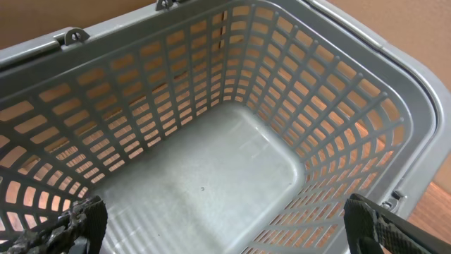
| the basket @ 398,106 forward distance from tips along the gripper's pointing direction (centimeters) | 15.7 |
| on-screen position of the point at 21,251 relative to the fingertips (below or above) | below |
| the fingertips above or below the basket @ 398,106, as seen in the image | below |
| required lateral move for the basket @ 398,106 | right |
